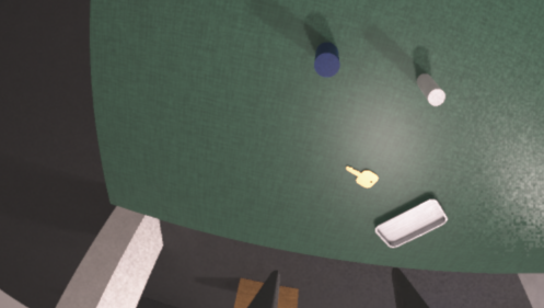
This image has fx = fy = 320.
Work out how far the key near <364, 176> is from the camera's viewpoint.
18.0 in.
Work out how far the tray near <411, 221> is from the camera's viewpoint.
19.6 in.
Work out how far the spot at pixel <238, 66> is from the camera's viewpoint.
15.7 in.
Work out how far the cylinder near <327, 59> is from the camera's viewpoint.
12.7 in.
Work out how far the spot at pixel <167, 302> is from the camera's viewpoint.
85.5 in.
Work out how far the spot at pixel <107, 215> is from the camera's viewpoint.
66.4 in.
